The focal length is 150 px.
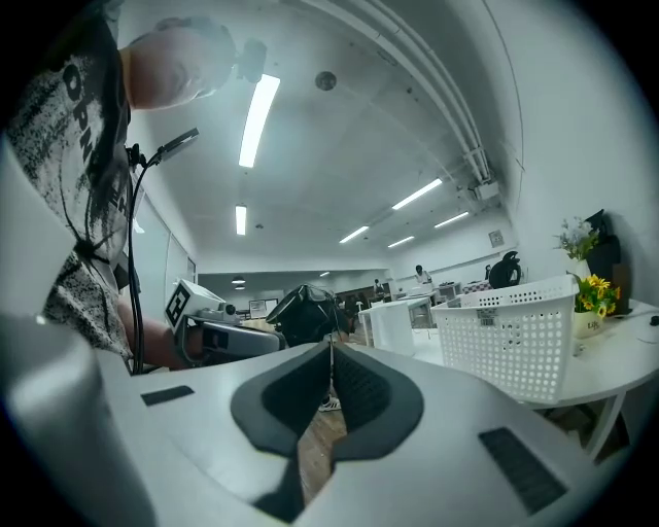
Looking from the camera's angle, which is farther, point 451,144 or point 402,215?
point 402,215

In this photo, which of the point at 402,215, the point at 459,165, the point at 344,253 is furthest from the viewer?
the point at 344,253

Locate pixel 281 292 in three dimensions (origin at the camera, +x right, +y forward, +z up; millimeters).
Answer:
(-1952, 6006, -1140)

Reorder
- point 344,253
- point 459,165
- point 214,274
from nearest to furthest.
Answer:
point 459,165
point 214,274
point 344,253

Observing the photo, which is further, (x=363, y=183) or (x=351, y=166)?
(x=363, y=183)

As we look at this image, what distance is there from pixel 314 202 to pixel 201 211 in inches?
126.25

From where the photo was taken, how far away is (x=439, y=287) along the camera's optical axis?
5.73 meters

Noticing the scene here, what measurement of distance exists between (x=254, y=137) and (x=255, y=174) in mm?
1732

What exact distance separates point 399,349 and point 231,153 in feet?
11.87

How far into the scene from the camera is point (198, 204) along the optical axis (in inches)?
124.43

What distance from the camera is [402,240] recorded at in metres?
6.60

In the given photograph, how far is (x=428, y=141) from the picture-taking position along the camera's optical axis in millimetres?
2347

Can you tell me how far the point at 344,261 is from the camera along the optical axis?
645.4cm

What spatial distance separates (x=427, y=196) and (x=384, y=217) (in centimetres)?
160.2

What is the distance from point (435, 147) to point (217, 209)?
18.038 feet

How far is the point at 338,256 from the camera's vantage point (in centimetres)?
640.2

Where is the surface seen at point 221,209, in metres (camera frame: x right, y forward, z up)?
(-2.978, 3.642, 1.506)

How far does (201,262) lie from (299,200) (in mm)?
3500

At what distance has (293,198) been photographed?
3924mm

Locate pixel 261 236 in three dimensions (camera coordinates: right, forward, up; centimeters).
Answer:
(-248.3, 524.9, 100.4)

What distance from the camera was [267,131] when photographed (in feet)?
6.67

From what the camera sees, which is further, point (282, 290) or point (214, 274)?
point (282, 290)

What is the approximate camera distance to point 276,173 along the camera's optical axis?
3.01 m
